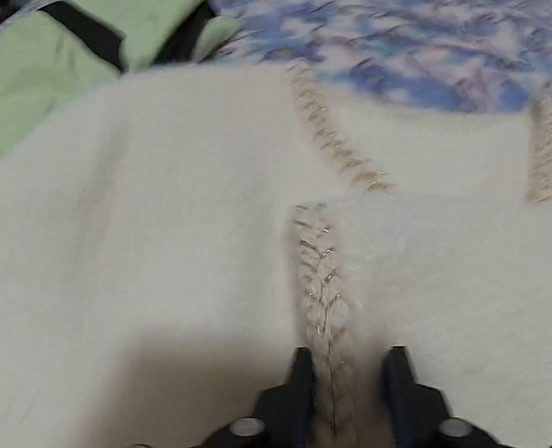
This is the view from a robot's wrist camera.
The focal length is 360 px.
[request] Judging by depth only, is the cream garment @ (111, 282) nearer to the viewer than the spot at (86, 412)?
[reply] No.
[request] Out of the spot at (214, 307) and the spot at (320, 72), which is closer in?
[reply] The spot at (214, 307).
[request] Could you estimate how far the spot at (245, 273) is from the camera?
[reply] 5 inches.
[request] The spot at (479, 323) is how far from the camera?
[reply] 4 inches.
[request] Tell me how far it is between the cream garment @ (111, 282) and the spot at (112, 421).
[reply] 2 inches.
[request] How far into the scene is the spot at (112, 421), counting from the camera?
[reply] 4 inches.
[request] What depth does the camera see the spot at (303, 180) at?
[reply] 6 inches.
